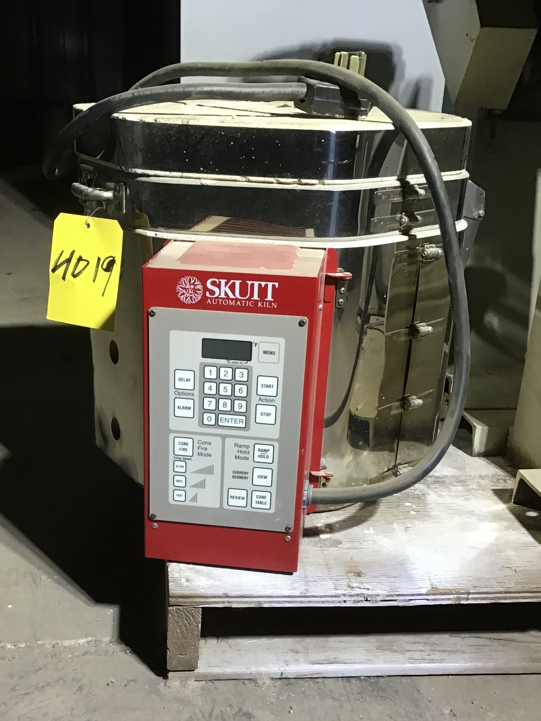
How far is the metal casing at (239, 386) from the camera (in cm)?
75.5
